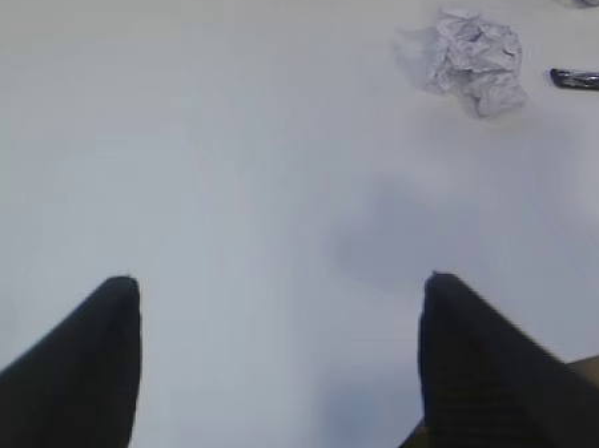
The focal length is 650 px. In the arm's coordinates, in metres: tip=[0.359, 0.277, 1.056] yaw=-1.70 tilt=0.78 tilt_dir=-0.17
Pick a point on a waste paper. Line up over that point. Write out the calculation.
Waste paper: pixel (475, 64)
Going straight down, the gripper lands at: (249, 401)
Gap right in the image: about 0.148 m
Gap up in the image: about 0.216 m
Image right, in the arm's axes = (cos(yaw), sin(yaw)) = (cos(-1.70), sin(-1.70)) = (-0.129, -0.992)
Image up, in the arm's axes = (-sin(yaw), cos(yaw)) = (0.992, -0.129)
Move = gap right * image right + gap up * image up = 0.148 * (-0.129, -0.992) + 0.216 * (0.992, -0.129) = (0.195, -0.175) m
Goal = tip + move = (0.359, 0.277) + (0.195, -0.175) = (0.554, 0.102) m
Length of the move = sqrt(0.195^2 + (-0.175)^2) = 0.262 m
Lined up to begin with (within 0.02 m)? 0.262 >= 0.02, so no
